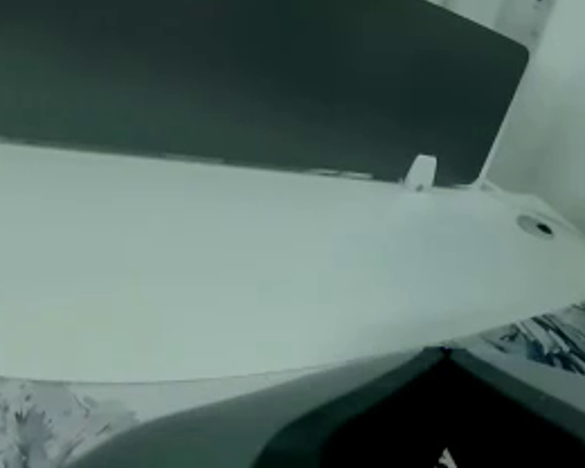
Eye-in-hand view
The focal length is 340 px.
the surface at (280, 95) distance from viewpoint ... 38.1cm
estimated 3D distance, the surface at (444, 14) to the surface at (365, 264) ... 30.6cm
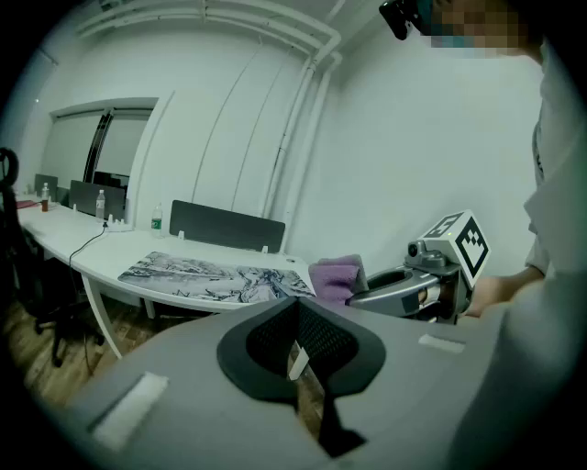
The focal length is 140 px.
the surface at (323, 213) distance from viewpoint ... 99.6cm
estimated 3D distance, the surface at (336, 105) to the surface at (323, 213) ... 112.0cm
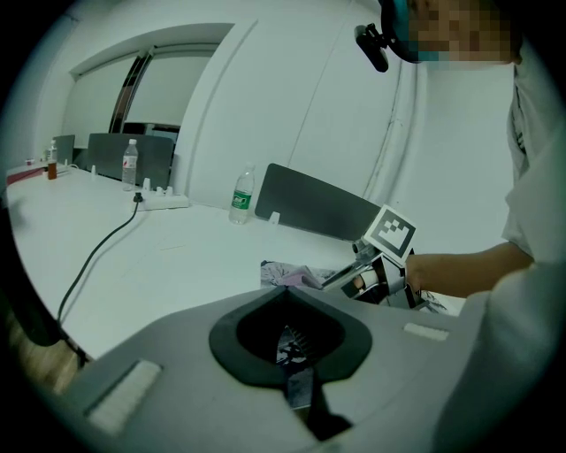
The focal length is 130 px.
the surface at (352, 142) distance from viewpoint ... 62.7cm
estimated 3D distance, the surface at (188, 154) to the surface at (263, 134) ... 37.3cm
